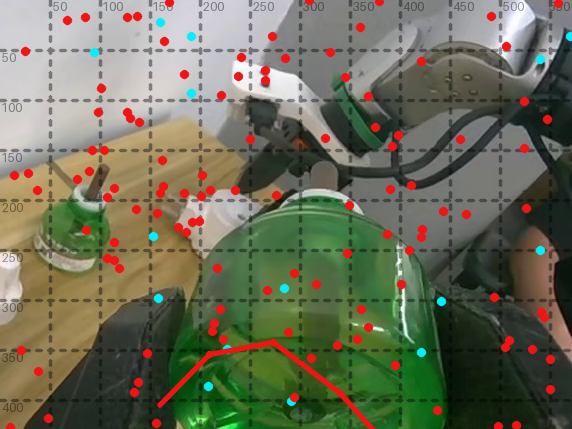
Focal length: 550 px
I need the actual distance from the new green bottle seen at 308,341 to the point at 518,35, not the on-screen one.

28.5 centimetres

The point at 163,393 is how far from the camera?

7.8 centimetres

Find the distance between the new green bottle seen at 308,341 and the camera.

7.6 centimetres

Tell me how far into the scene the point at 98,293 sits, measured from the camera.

34.5 centimetres

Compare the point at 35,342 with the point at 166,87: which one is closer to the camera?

the point at 35,342

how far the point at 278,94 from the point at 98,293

17.1 centimetres

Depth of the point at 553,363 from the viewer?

7.0 centimetres

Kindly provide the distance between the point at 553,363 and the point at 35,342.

29.2 centimetres

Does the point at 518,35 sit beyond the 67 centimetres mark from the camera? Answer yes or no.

no

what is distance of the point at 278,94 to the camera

35.8 centimetres

